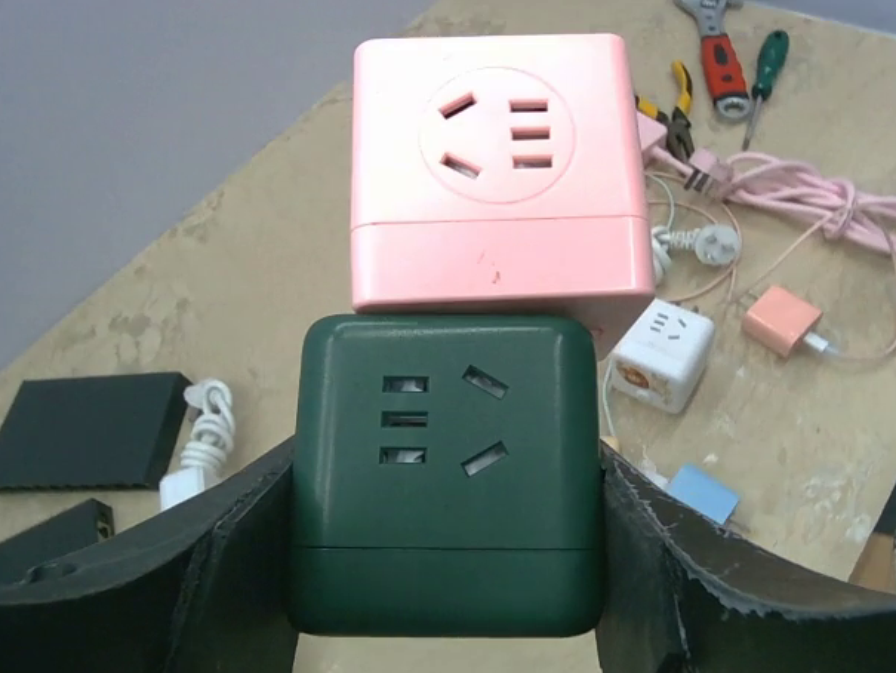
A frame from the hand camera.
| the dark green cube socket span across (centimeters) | 5 |
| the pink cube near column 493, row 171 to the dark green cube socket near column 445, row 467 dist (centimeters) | 6 |
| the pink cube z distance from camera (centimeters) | 12 |
